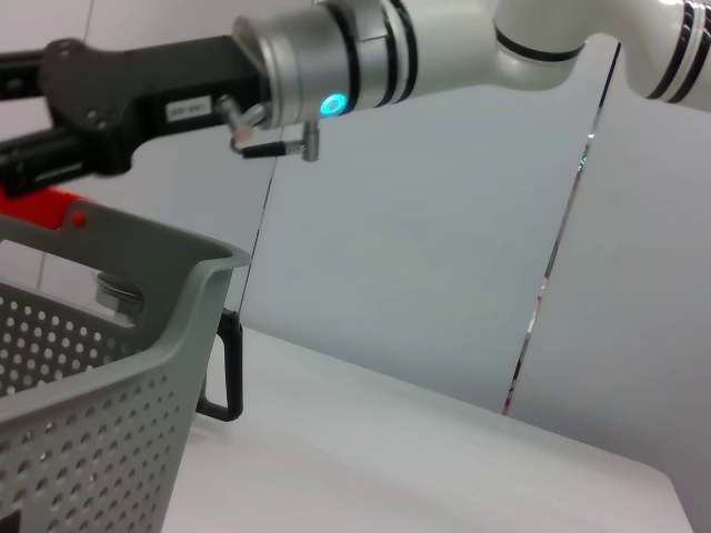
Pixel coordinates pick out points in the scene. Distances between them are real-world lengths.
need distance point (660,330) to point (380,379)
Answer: Straight-line distance, point (660,330) to point (380,379): 35.3 centimetres.
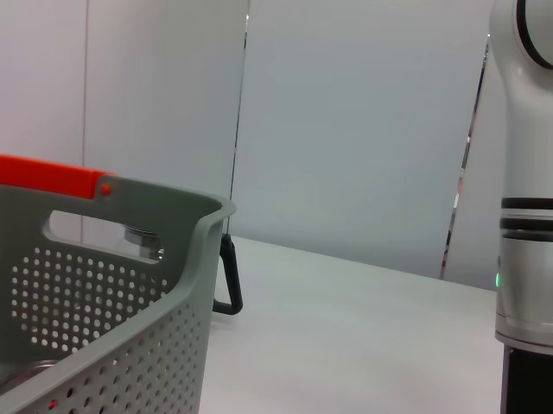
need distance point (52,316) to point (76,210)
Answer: Straight-line distance, point (52,316) to point (76,210): 9.5 centimetres.
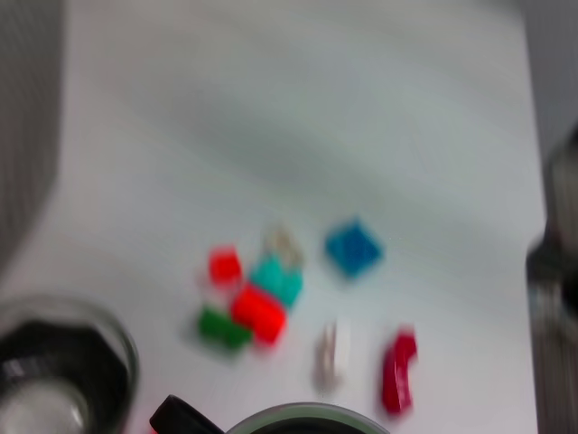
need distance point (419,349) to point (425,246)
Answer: Straight-line distance, point (419,349) to point (425,246): 8.9 centimetres.
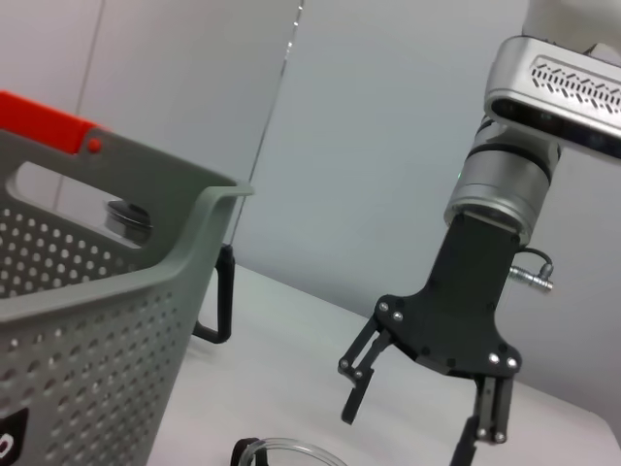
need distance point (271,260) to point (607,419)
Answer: Straight-line distance, point (271,260) to point (607,419): 52.9 centimetres.
